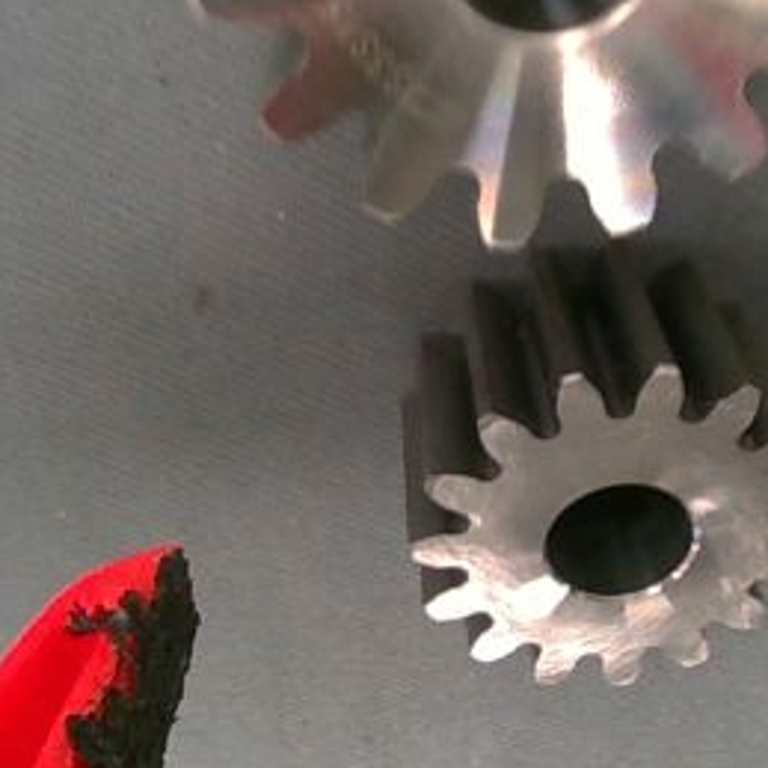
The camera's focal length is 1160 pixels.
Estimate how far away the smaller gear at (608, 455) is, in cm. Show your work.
True span ≈ 4.9 cm
Endpoints: (588, 252), (631, 680)
Span in the image = sqrt((631 - 588)^2 + (680 - 252)^2) = 430 px
Depth = focal length * true span / span in the image = 1160 * 4.9 / 430 = 13.2 cm
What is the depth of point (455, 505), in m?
0.115
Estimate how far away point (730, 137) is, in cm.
9.0
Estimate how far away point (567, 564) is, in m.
0.124
